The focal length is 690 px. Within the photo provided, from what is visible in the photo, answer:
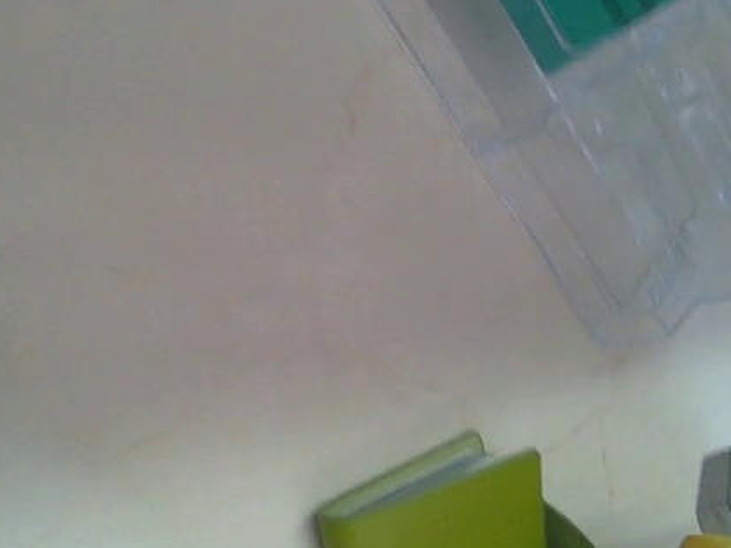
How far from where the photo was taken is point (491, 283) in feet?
0.881

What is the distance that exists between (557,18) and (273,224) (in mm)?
123

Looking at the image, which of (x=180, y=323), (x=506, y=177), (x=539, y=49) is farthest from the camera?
(x=506, y=177)

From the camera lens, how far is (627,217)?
1.030 ft

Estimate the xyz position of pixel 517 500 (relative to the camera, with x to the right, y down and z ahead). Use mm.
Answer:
(53, 80, 241)

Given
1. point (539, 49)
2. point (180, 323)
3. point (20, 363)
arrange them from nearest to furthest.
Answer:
1. point (20, 363)
2. point (180, 323)
3. point (539, 49)

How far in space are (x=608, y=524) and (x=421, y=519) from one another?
0.372ft

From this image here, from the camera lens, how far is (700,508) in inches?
7.48

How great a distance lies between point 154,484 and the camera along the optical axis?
19.3cm

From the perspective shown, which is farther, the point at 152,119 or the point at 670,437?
the point at 670,437

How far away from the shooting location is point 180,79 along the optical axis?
0.689ft

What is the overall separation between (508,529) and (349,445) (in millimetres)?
64

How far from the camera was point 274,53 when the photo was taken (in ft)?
0.748

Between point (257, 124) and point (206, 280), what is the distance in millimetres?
54

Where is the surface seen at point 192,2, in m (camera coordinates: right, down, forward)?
(-0.054, -0.084, 0.214)

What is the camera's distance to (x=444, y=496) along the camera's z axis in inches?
8.89

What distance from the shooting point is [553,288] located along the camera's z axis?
28.6cm

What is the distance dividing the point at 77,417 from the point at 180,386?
0.031 metres

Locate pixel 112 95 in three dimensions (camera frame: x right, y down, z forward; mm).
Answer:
(-74, -52, 198)

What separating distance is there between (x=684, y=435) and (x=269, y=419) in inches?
8.27

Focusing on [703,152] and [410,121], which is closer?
[410,121]

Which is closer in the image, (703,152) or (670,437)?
(703,152)

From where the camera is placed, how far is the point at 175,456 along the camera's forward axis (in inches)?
7.74
